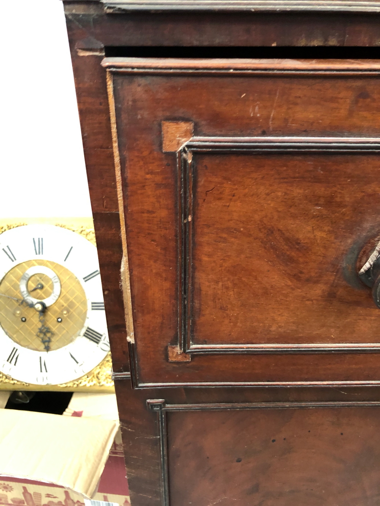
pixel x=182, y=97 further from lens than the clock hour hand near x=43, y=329 no
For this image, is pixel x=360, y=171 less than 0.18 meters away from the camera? no
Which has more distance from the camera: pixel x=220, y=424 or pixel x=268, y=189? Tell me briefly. Between pixel x=268, y=189 and pixel x=220, y=424, the more distant from the lens is pixel x=220, y=424.
